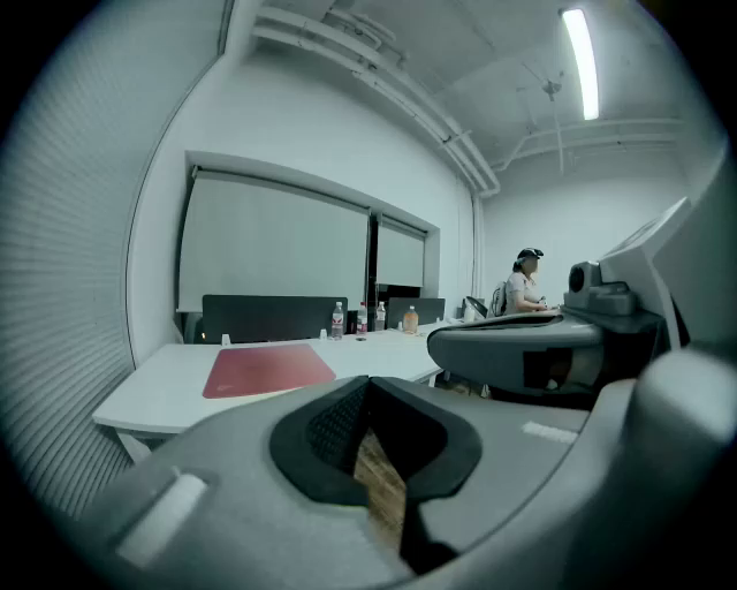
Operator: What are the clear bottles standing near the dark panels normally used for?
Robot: Holding drinks
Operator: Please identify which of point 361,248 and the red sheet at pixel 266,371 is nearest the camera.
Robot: The red sheet at pixel 266,371
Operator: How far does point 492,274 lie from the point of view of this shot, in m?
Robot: 2.65 metres
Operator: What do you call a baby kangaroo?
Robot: A joey
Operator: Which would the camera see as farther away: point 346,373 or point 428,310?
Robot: Point 428,310
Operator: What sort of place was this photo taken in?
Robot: It was taken indoors, in a plain room with white walls that looks like an office or workspace.
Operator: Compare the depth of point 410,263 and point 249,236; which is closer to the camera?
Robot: Point 249,236
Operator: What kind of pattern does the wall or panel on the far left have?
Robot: It has a pattern of thin, closely spaced parallel lines.
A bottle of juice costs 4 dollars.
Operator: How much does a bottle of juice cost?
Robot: A bottle of juice costs 4 dollars.
